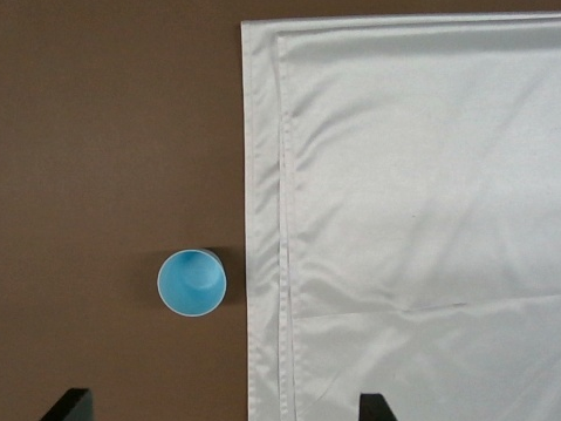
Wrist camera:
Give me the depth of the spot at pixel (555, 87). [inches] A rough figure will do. Around 23 in.
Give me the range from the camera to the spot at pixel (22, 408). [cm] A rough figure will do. Around 57 cm.
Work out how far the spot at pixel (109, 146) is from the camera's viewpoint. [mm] Around 566 mm.
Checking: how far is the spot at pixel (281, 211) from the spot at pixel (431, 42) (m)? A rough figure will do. Around 0.27 m.
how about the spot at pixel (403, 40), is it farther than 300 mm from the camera Yes.
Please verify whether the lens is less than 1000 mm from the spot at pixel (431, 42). Yes.
